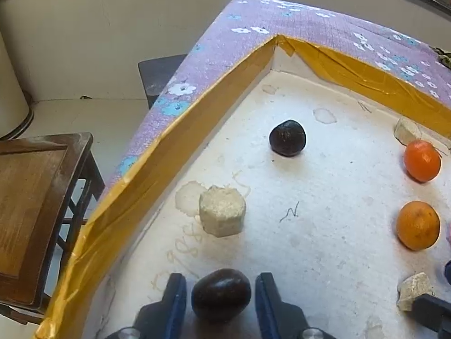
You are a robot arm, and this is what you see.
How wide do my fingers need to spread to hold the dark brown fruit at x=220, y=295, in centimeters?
2.7 centimeters

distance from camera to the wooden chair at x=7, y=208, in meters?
0.496 meters

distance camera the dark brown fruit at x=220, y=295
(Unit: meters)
0.111 meters

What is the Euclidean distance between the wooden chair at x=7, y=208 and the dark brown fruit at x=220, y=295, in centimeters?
60.7 centimeters

